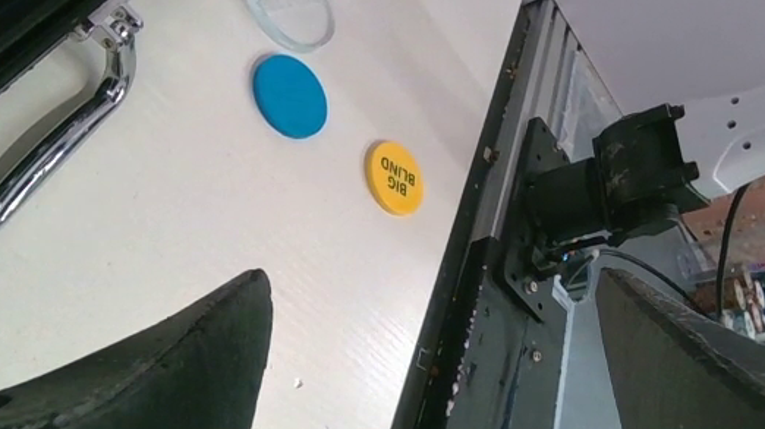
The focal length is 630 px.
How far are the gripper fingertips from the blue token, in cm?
24.6 centimetres.
